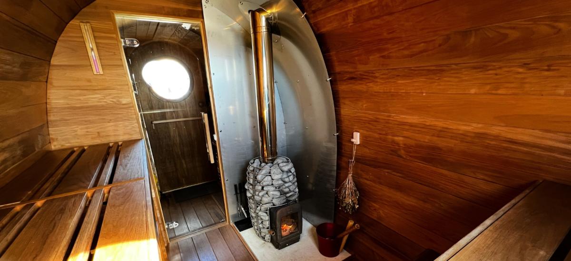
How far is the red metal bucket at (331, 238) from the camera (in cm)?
186.7
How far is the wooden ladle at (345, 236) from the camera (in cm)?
174.2
